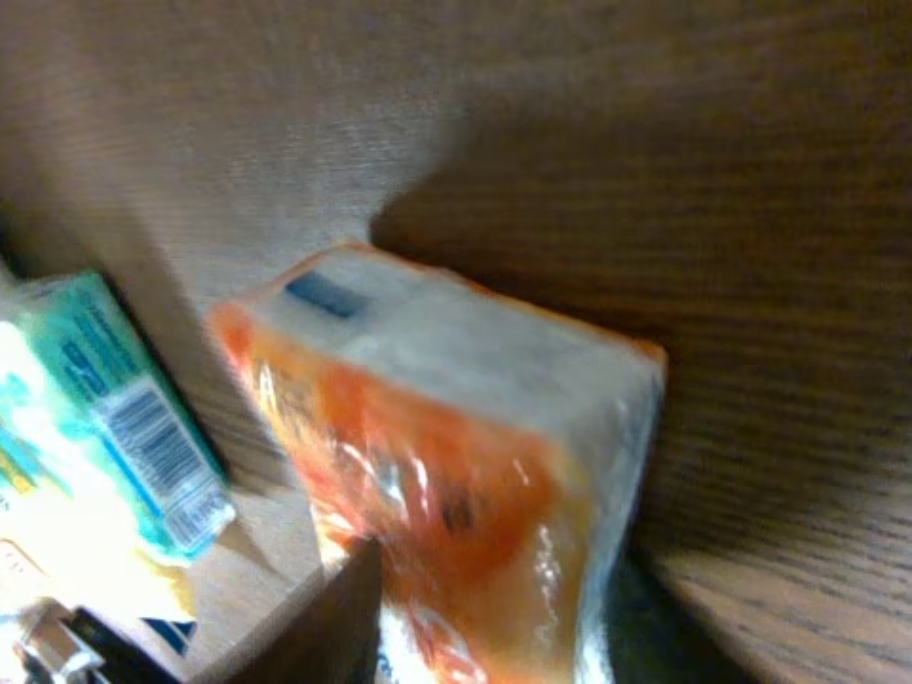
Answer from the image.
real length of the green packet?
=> ~7.6 centimeters
